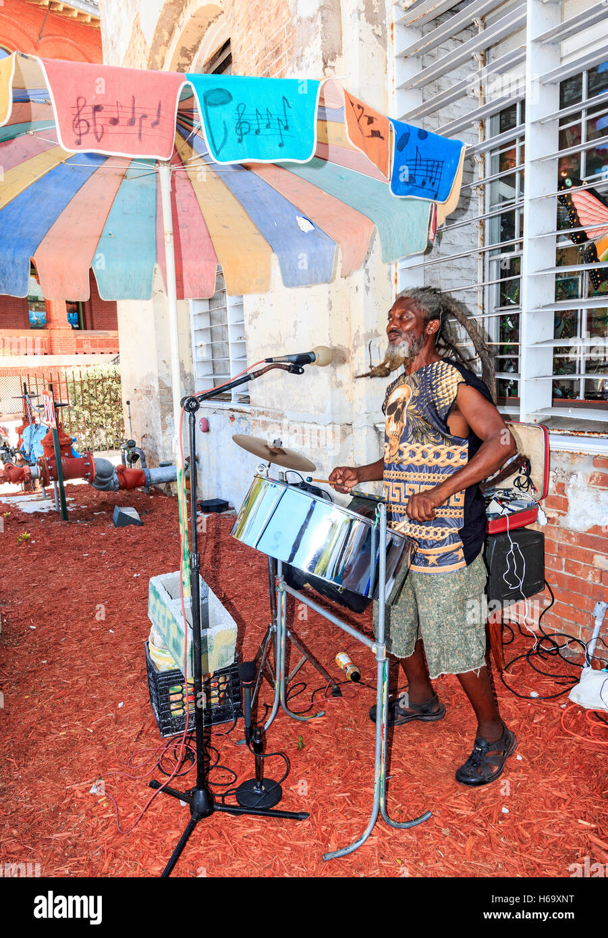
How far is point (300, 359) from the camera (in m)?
2.518
